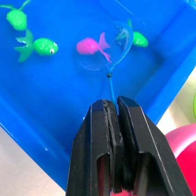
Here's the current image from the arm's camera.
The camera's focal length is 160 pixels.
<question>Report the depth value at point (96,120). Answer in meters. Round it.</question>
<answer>0.07 m</answer>
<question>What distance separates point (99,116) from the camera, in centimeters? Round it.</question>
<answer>7 cm</answer>
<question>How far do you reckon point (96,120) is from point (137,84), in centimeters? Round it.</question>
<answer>14 cm</answer>
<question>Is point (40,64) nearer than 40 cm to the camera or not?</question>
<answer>yes</answer>
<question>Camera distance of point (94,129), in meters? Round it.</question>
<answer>0.06 m</answer>
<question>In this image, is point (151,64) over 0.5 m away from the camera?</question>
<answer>no</answer>
